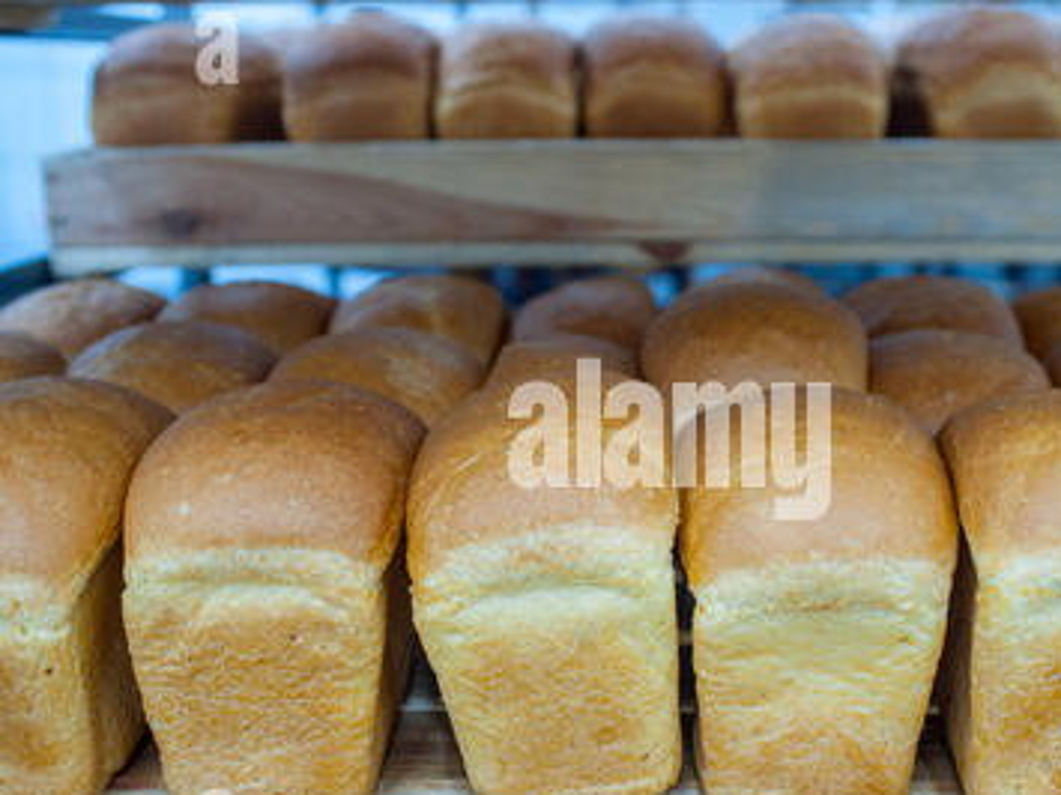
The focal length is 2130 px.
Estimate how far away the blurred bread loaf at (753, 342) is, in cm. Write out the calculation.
Endpoints: (643, 338), (867, 339)
Actual size ≈ 9.2 cm
Size in pixels = √((867 - 643)² + (339 - 338)²) = 224 px
Depth = focal length · actual size / size in pixels = 2130 · 9.2 / 224 = 87.5 cm
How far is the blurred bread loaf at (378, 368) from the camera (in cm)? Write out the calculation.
Endpoints: (269, 379), (484, 367)
Actual size ≈ 9.1 cm
Size in pixels = √((484 - 269)² + (379 - 367)²) = 215 px
Depth = focal length · actual size / size in pixels = 2130 · 9.1 / 215 = 90.2 cm
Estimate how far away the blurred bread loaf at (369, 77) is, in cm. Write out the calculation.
Endpoints: (282, 77), (434, 77)
Actual size ≈ 7.8 cm
Size in pixels = 434 - 282 = 152 px
Depth = focal length · actual size / size in pixels = 2130 · 7.8 / 152 = 109.3 cm
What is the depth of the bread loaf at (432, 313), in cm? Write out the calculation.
Endpoints: (339, 305), (502, 339)
Actual size ≈ 8.2 cm
Size in pixels = √((502 - 339)² + (339 - 305)²) = 167 px
Depth = focal length · actual size / size in pixels = 2130 · 8.2 / 167 = 104.6 cm
